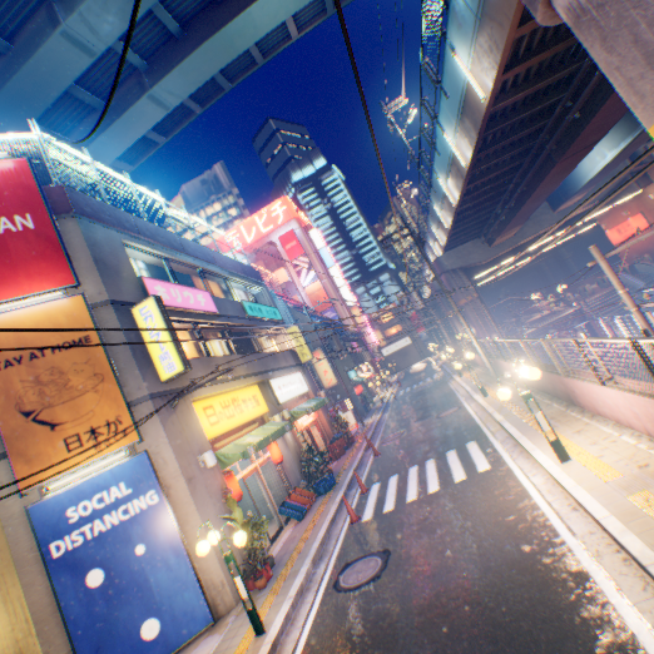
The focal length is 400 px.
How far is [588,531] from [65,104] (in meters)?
29.3

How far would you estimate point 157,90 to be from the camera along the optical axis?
2216 cm

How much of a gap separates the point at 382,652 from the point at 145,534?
6.06 metres

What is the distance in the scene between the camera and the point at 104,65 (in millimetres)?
20946

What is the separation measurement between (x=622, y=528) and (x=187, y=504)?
30.0 feet

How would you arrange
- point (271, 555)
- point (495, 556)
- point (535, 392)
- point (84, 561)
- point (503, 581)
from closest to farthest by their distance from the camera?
point (503, 581) < point (495, 556) < point (84, 561) < point (271, 555) < point (535, 392)

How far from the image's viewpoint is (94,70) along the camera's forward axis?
20.8 metres

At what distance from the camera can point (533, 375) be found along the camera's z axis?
9092mm

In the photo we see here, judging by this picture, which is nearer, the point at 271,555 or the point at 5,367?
the point at 5,367

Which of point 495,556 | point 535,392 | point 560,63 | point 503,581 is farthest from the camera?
point 535,392

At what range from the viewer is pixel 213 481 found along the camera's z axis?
1165 cm

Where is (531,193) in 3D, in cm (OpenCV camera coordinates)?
(1071, -705, 2147)

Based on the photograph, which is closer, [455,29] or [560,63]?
[455,29]

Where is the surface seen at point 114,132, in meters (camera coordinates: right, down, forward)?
(-12.93, -11.84, 23.32)

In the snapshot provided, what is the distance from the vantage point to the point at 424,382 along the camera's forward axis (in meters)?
39.9

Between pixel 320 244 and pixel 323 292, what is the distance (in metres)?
8.34

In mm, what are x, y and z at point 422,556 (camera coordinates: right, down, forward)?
(1971, 4783, 8643)

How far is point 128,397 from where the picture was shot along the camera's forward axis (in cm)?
1060

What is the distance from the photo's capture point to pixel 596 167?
24757 millimetres

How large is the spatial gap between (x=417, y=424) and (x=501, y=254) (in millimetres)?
19983

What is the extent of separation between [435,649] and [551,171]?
766 inches

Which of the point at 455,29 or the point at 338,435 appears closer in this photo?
the point at 455,29

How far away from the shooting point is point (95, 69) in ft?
68.2
